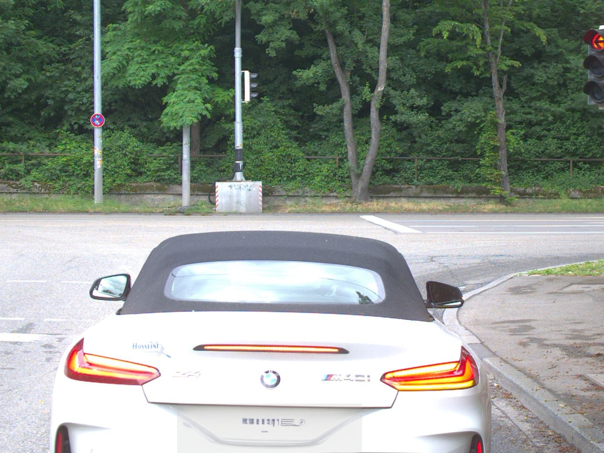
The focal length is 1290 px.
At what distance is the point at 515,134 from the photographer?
40.1 m

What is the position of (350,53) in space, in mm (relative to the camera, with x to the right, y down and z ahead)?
(1508, -5386, 40616)

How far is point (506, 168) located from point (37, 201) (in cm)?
1470

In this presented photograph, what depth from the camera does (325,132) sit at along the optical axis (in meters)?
43.9

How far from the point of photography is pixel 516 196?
40.0 meters

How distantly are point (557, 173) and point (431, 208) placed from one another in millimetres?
4832

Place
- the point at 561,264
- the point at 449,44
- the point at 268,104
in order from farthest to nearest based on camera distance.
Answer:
1. the point at 268,104
2. the point at 449,44
3. the point at 561,264

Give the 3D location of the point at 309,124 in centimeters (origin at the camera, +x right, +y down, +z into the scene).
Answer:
(25, -338, 4291)

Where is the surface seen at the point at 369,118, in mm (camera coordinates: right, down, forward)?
(2230, -3562, 43103)

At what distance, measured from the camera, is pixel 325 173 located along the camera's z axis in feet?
136

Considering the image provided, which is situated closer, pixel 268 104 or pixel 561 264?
pixel 561 264

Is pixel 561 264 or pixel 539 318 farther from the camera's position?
pixel 561 264

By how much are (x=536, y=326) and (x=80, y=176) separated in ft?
95.7

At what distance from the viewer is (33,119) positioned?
1747 inches

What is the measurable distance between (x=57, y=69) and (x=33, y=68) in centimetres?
126

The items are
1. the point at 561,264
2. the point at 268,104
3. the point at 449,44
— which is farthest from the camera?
the point at 268,104

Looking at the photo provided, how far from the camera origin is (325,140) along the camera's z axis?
43.9m

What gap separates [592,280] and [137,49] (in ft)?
84.7

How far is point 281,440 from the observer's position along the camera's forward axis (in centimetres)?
481

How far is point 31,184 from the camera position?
40.8 metres

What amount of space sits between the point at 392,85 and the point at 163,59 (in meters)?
7.32

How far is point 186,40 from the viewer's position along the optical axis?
136 feet

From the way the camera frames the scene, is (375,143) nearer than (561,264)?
No
